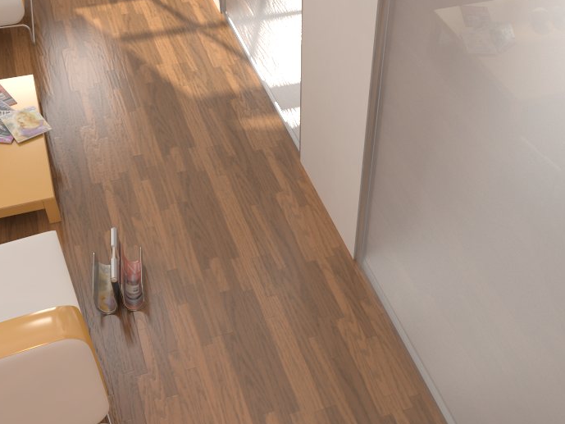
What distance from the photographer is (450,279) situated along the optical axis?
2303mm

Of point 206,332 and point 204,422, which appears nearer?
point 204,422

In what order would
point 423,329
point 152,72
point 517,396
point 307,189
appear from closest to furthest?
point 517,396 < point 423,329 < point 307,189 < point 152,72

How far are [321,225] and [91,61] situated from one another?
6.08 ft

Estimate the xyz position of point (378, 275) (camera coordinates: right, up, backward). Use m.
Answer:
(0.39, -0.26, -2.96)

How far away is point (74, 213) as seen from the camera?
340 cm

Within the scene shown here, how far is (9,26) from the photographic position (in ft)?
14.0

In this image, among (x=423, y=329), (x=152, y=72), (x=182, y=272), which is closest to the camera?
(x=423, y=329)

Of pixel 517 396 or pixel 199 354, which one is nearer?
pixel 517 396

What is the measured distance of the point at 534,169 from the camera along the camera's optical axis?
5.61ft

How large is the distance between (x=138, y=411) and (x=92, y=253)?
836 mm

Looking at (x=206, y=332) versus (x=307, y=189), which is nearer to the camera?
(x=206, y=332)

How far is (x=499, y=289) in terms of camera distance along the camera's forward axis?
200 cm

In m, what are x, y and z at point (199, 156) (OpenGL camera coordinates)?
(-0.41, 0.28, -3.69)

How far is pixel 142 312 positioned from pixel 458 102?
1610mm

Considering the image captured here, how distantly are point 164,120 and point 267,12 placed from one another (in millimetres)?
785

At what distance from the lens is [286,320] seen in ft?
9.67

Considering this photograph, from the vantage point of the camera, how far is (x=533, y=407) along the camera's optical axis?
1.97 metres

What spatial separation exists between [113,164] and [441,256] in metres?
1.92

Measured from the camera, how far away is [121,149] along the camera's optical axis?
12.2 feet

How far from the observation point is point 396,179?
255 centimetres

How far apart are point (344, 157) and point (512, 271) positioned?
3.93ft

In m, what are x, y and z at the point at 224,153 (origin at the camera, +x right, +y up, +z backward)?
(-0.29, 0.29, -3.70)
